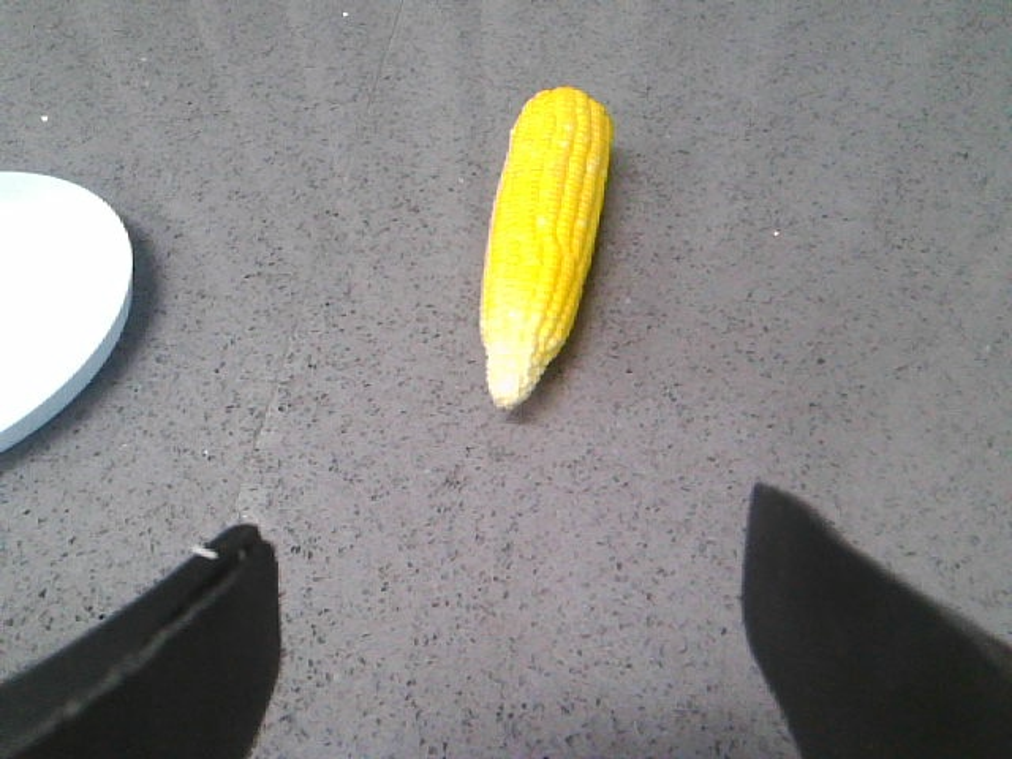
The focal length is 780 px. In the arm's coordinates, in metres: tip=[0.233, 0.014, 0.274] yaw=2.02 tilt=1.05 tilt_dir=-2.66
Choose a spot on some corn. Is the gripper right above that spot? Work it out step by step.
Corn: pixel (543, 230)
Where the gripper would land: below the picture
Offset right in the picture ≈ 0.007 m
Offset up in the picture ≈ 0.209 m
Picture right, in the arm's axes = (cos(yaw), sin(yaw)) = (cos(2.02), sin(2.02)) = (-0.434, 0.901)
Picture up, in the arm's axes = (-sin(yaw), cos(yaw)) = (-0.901, -0.434)
Move = offset right × picture right + offset up × picture up = 0.007 × (-0.434, 0.901) + 0.209 × (-0.901, -0.434) = (-0.191, -0.084) m
Target = tip + move = (0.233, 0.014) + (-0.191, -0.084) = (0.042, -0.070) m
Length of the move = √((-0.191)² + (-0.084)²) = 0.209 m
Lined up (within 0.02 m)? 0.209 ≥ 0.02, so no
